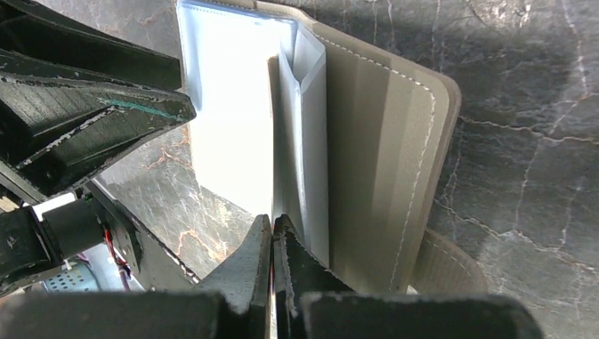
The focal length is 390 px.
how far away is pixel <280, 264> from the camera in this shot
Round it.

about 9 centimetres

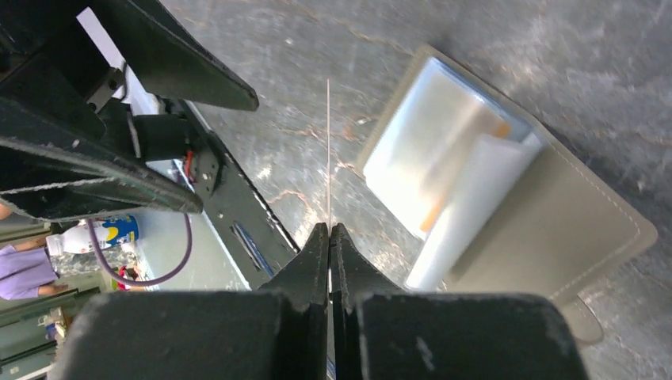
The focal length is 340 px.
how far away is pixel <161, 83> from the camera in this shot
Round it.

about 19 centimetres

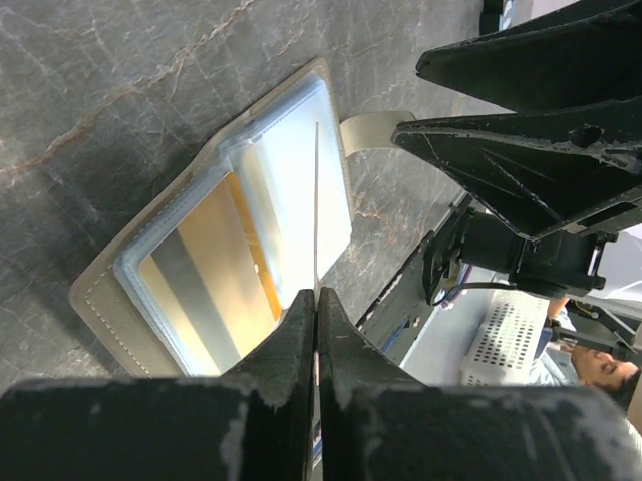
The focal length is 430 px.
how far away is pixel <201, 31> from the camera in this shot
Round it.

about 15 centimetres

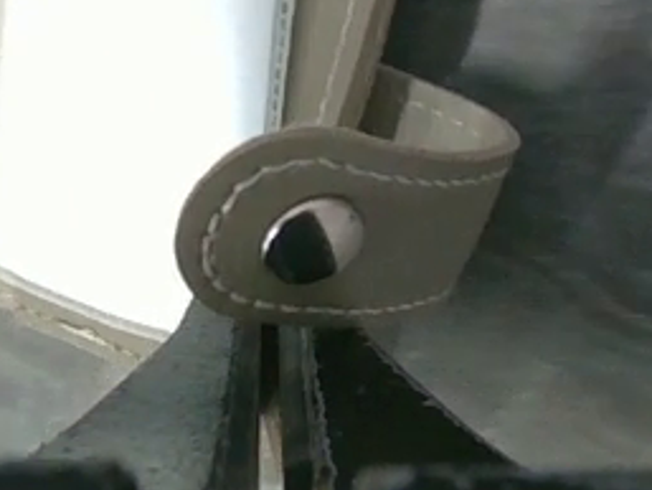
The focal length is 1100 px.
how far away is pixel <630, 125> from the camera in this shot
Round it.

about 13 centimetres

